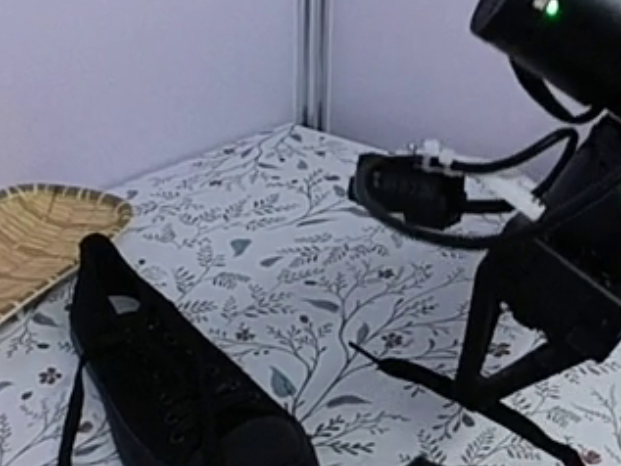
So how far away from us is the point at (145, 138) in this picture?
1. 6.1 inches
2. 13.3 inches
3. 28.8 inches
3.
Please identify which of the point at (522, 298) and the point at (339, 331) is nearest the camera.
1. the point at (522, 298)
2. the point at (339, 331)
1.
Range to the point at (91, 290)?
1. 11.0 inches
2. 17.0 inches
2.
So which is further, the point at (412, 200) or the point at (471, 98)?
1. the point at (412, 200)
2. the point at (471, 98)
2.
is the point at (332, 312) closer than 10 inches to the camera
1. No
2. Yes
1.
